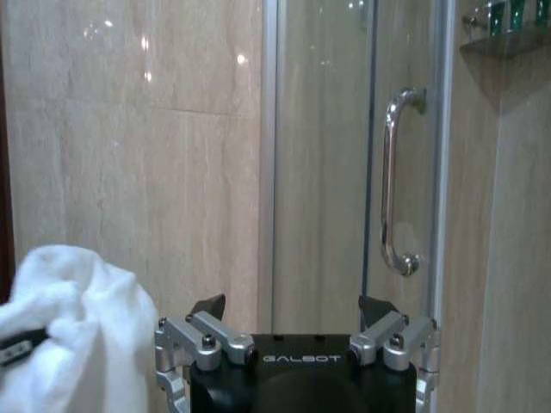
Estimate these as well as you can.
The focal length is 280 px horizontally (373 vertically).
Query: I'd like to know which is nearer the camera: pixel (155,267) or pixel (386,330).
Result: pixel (386,330)
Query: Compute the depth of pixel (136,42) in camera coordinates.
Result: 0.588 m
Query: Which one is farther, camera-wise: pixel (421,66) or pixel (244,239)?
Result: pixel (244,239)
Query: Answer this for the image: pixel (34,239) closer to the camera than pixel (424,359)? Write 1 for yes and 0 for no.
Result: 0
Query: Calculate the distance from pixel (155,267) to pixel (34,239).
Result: 0.227 m
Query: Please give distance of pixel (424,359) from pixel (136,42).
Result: 0.665 m
